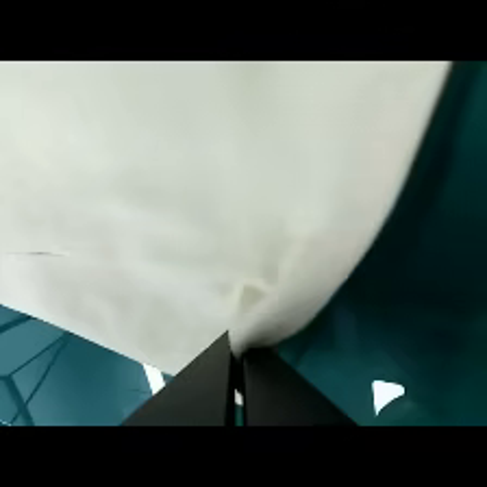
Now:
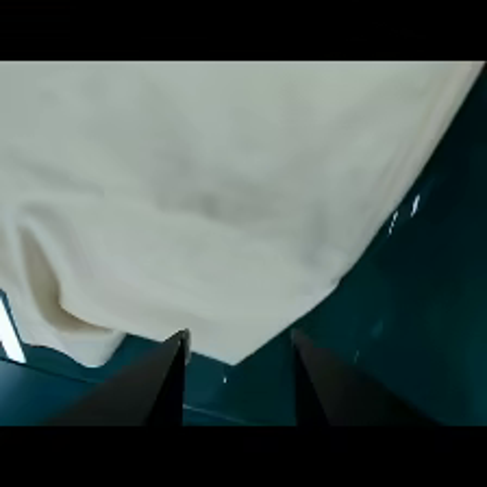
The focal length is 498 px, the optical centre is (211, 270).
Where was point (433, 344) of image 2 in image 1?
out of view
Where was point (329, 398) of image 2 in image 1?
on the gripper
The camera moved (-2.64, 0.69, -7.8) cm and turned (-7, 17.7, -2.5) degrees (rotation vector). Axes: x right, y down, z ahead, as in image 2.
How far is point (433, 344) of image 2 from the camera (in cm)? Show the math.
Match in image 1: out of view, so can't triangulate
Depth ≈ 23.8 cm
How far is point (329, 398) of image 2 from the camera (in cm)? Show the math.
Match in image 1: it moves with the camera, so can't triangulate
Depth ≈ 11.9 cm
